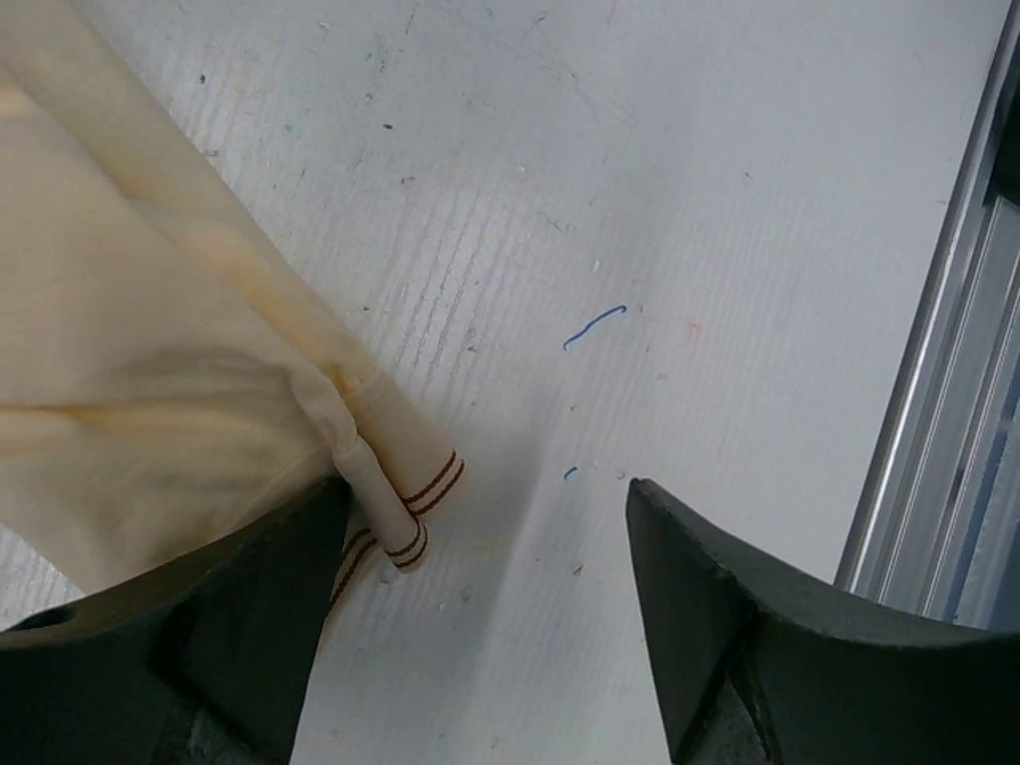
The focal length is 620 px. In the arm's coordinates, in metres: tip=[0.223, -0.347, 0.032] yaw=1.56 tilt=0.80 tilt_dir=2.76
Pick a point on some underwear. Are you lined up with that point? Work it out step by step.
Underwear: at (145, 353)
Going straight down, the gripper lands at: (458, 467)
Error right in the image ≈ -0.070 m
Error up in the image ≈ 0.033 m
Image right, in the arm's axes = (cos(yaw), sin(yaw)) = (cos(1.56), sin(1.56)) = (0.011, 1.000)
Image up, in the arm's axes = (-sin(yaw), cos(yaw)) = (-1.000, 0.011)
Move = error right × image right + error up × image up = -0.070 × (0.011, 1.000) + 0.033 × (-1.000, 0.011) = (-0.034, -0.070) m
New position = tip + move = (0.223, -0.347) + (-0.034, -0.070) = (0.189, -0.417) m
Length of the move = √((-0.034)² + (-0.070)²) = 0.078 m
Lined up (within 0.02 m)? 0.078 ≥ 0.02, so no
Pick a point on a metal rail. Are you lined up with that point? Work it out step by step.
Metal rail: at (941, 400)
Going straight down, the gripper lands at: (458, 467)
Error right in the image ≈ 0.202 m
Error up in the image ≈ 0.009 m
Image right, in the arm's axes = (cos(yaw), sin(yaw)) = (cos(1.56), sin(1.56)) = (0.011, 1.000)
Image up, in the arm's axes = (-sin(yaw), cos(yaw)) = (-1.000, 0.011)
Move = error right × image right + error up × image up = 0.202 × (0.011, 1.000) + 0.009 × (-1.000, 0.011) = (-0.007, 0.202) m
New position = tip + move = (0.223, -0.347) + (-0.007, 0.202) = (0.216, -0.145) m
Length of the move = √((-0.007)² + 0.202²) = 0.202 m
Lined up (within 0.02 m)? 0.202 ≥ 0.02, so no
